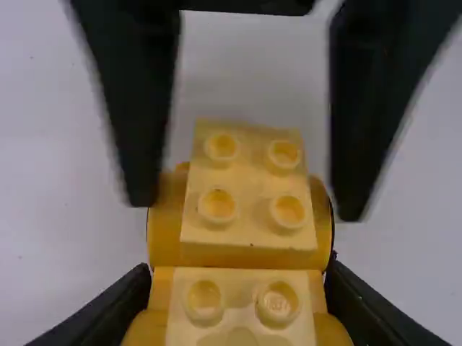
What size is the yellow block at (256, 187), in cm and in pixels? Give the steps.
Real size ≈ 3.1 cm
Edge pixels: (186, 189), (309, 186)
Size in pixels = √((309 − 186)² + (189 − 186)²) = 123 px
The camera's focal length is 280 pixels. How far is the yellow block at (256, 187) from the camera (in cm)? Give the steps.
Depth = focal length × real size ÷ size in pixels = 280 × 3.1 ÷ 123 = 7.1 cm
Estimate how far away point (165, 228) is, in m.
0.080
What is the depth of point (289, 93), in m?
0.167
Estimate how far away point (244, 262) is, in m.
0.065
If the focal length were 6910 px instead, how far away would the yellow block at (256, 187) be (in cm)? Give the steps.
Depth = focal length × real size ÷ size in pixels = 6910 × 3.1 ÷ 123 = 174.2 cm
